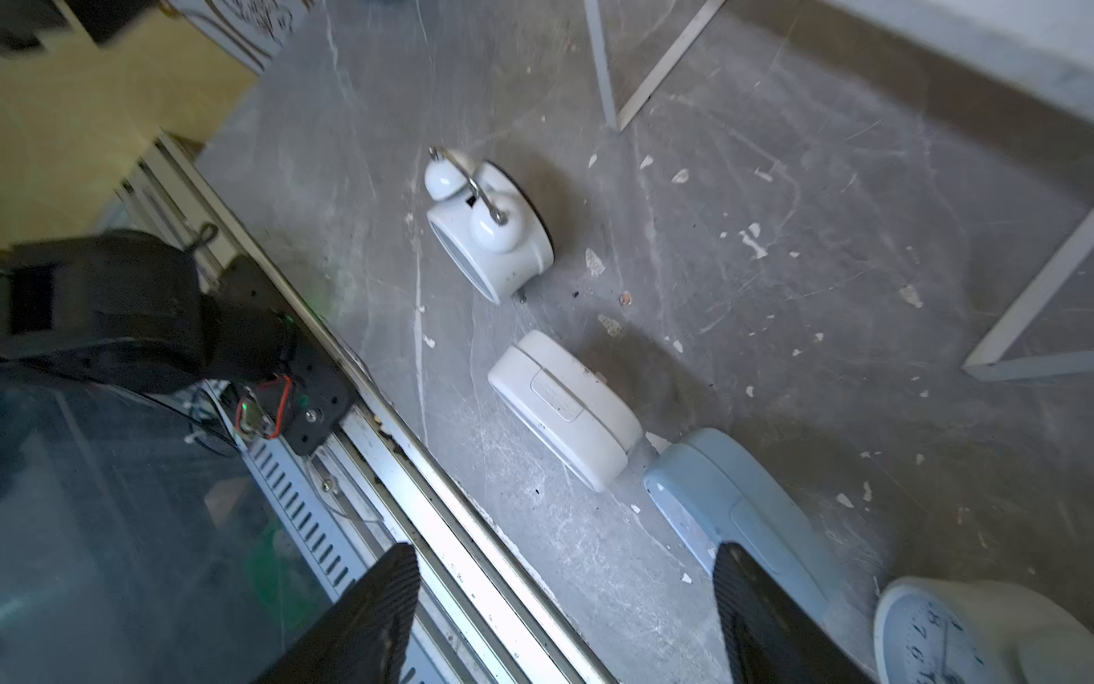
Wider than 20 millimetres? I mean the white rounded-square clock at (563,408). Yes
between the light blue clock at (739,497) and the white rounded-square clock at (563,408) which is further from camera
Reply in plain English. The white rounded-square clock is the more distant one.
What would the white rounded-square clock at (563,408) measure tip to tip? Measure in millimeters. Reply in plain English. Maybe 87 millimetres.
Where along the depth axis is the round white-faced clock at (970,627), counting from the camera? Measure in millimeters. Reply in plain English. Maybe 181 millimetres.
